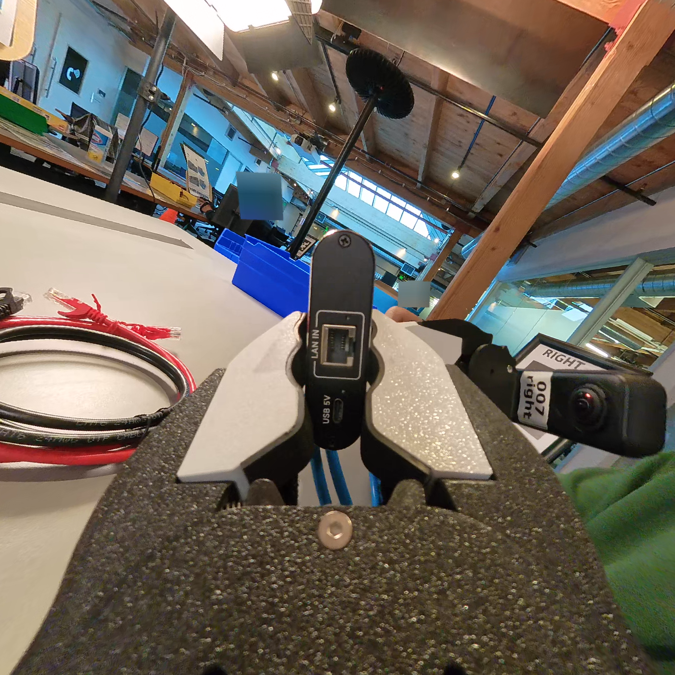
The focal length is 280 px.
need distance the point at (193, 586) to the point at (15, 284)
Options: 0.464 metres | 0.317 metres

0.317 metres

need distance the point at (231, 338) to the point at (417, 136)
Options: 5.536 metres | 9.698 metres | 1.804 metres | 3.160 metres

5.536 metres

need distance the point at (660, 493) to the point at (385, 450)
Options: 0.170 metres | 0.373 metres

0.373 metres

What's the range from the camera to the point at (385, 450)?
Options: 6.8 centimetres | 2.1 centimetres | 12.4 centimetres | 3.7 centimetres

6.8 centimetres

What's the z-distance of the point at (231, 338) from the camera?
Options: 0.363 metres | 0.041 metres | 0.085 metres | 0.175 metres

0.363 metres

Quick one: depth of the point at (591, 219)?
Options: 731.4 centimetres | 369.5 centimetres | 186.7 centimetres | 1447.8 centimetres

369.5 centimetres

